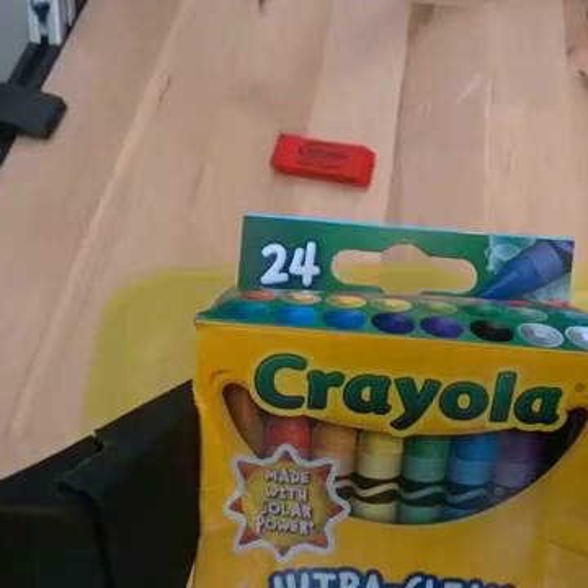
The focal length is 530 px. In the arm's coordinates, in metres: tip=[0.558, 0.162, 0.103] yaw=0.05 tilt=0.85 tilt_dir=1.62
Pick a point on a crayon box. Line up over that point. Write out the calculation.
Crayon box: at (410, 417)
Where the gripper would land: (396, 389)
Offset right in the image: about 0.000 m
Offset up in the image: about -0.011 m
Image right, in the arm's axes = (cos(yaw), sin(yaw)) = (cos(0.05), sin(0.05)) = (0.999, 0.050)
Image up, in the arm's axes = (-sin(yaw), cos(yaw)) = (-0.050, 0.999)
Move = offset right * image right + offset up * image up = 0.000 * (0.999, 0.050) + (-0.011) * (-0.050, 0.999) = (0.001, -0.011) m
Target = tip + move = (0.558, 0.162) + (0.001, -0.011) = (0.559, 0.151) m
Distance to move = sqrt(0.001^2 + (-0.011)^2) = 0.011 m
Already lined up (within 0.02 m)? 0.011 < 0.02, so yes
